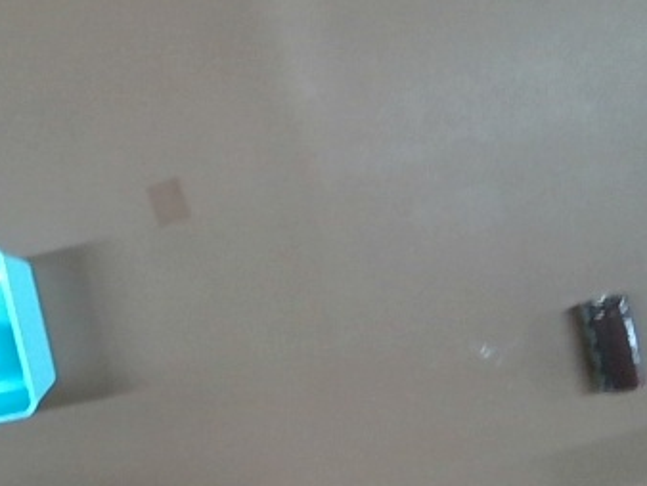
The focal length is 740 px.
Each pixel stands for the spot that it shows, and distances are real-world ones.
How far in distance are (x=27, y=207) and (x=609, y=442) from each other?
442mm

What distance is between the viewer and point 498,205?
0.532 metres

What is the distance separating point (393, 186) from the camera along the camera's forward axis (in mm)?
527

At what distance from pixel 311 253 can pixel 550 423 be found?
0.675ft

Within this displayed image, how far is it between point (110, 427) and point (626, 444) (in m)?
0.365

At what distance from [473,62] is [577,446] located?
27.7 centimetres

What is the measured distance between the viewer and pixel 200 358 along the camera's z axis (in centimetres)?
51.7

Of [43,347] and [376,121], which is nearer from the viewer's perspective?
[43,347]

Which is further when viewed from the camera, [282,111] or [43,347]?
[282,111]

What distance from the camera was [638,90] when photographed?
21.24 inches

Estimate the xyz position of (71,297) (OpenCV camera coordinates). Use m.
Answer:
(-0.180, 0.039, 0.511)

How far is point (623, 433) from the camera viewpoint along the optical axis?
1.765 feet

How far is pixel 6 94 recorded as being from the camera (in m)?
0.509

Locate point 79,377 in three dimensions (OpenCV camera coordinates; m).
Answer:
(-0.175, 0.097, 0.511)

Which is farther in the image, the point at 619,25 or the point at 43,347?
the point at 619,25

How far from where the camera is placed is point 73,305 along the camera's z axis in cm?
51.1

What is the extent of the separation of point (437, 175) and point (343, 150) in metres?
0.067

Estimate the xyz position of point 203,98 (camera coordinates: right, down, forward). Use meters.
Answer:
(-0.084, -0.100, 0.518)

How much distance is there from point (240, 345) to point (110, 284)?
0.336ft

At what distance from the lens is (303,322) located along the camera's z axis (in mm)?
523

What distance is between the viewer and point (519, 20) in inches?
21.02
